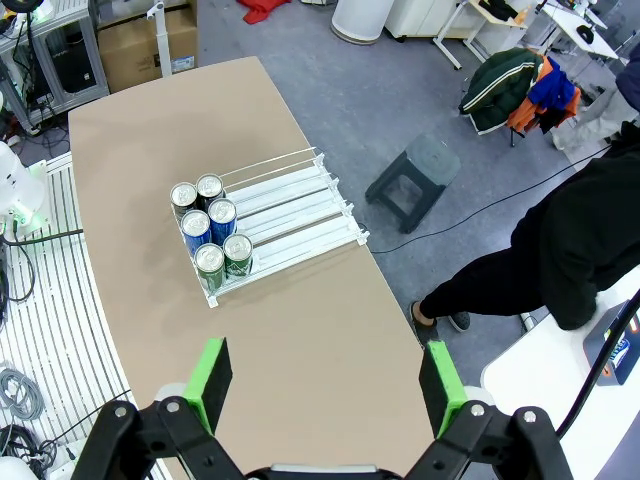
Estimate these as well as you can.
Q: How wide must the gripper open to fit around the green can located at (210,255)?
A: 1.9 in
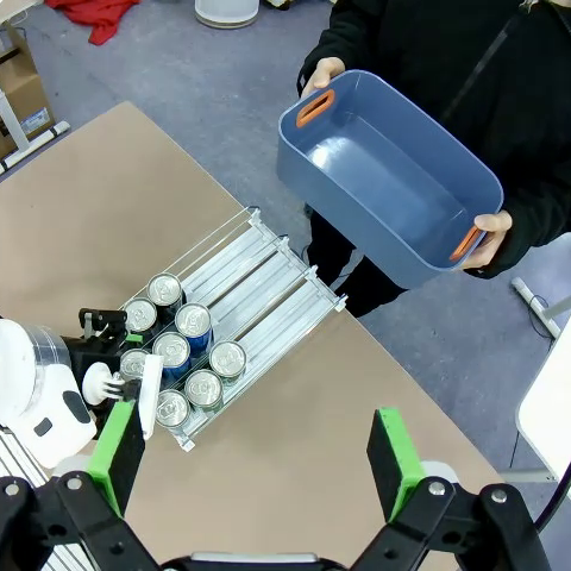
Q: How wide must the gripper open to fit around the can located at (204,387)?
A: 2.0 in
